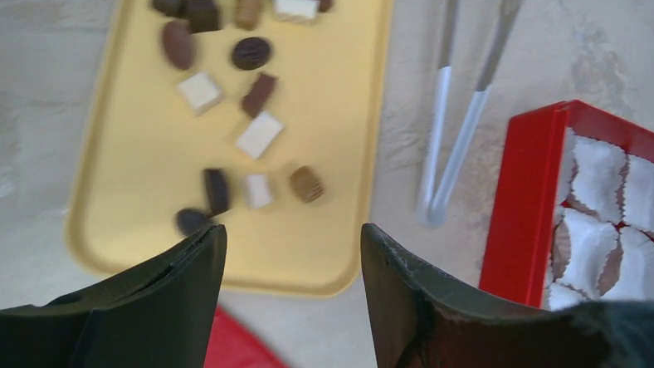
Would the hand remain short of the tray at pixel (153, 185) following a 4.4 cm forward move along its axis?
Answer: Yes
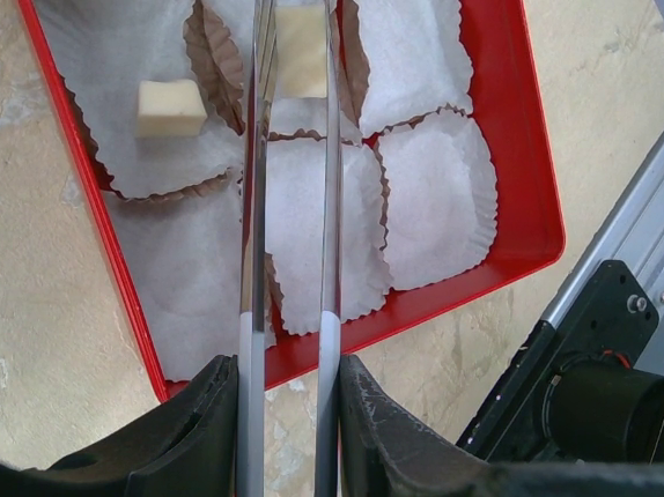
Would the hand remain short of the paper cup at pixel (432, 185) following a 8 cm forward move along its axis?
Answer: Yes
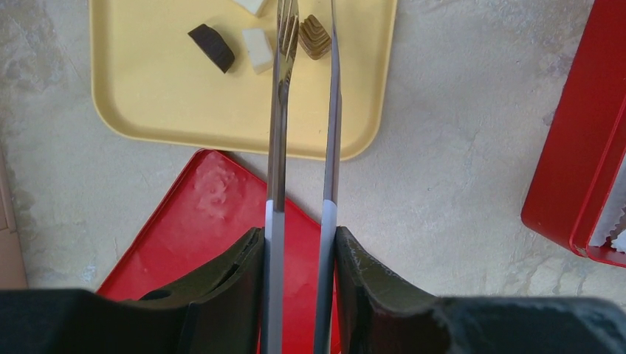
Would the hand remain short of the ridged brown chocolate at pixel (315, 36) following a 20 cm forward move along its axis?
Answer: No
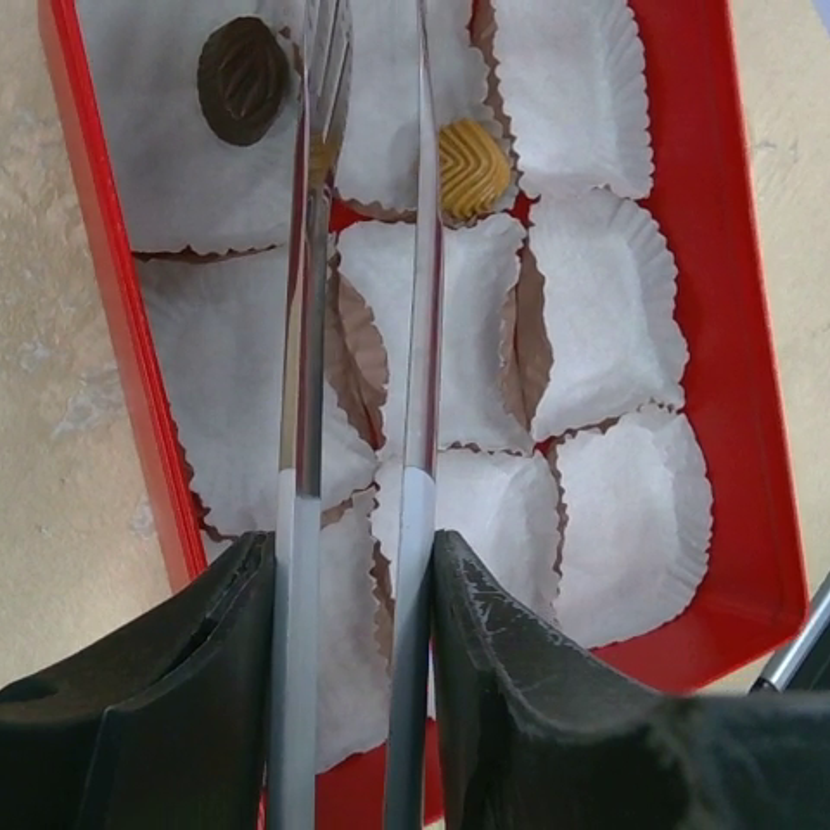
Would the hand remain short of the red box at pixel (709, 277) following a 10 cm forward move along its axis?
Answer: Yes
